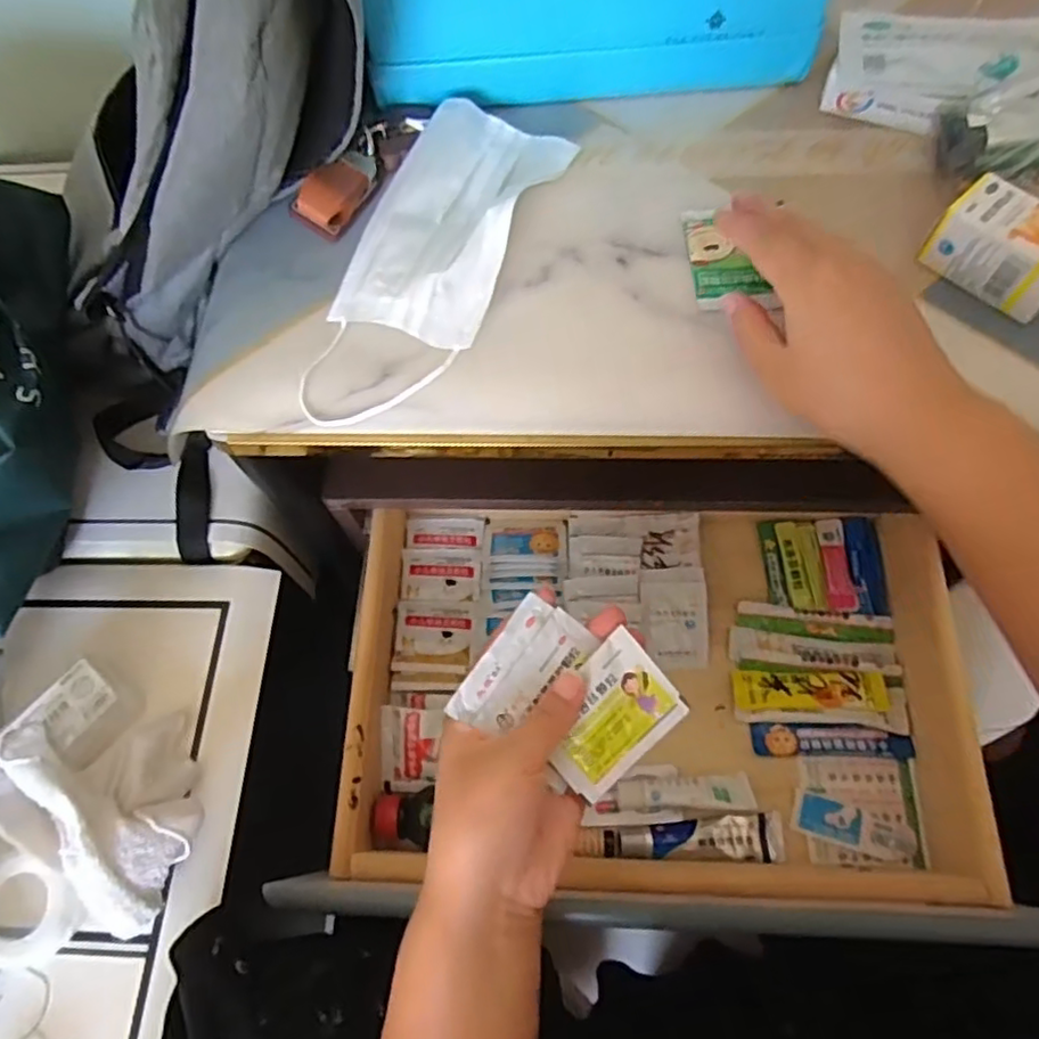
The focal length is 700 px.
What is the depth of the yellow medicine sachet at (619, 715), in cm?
33.0
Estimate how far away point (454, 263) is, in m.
0.39
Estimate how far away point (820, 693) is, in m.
0.52
